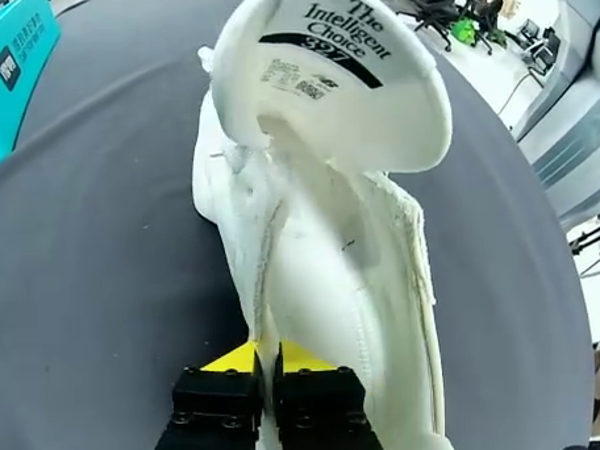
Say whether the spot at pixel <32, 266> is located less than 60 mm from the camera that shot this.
No
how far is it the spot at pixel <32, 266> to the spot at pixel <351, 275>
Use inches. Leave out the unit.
9.7
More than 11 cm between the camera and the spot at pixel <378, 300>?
Yes
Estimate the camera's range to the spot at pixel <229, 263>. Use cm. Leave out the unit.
17.0
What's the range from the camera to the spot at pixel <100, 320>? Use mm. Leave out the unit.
145
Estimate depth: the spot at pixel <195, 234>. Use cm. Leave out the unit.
18.3
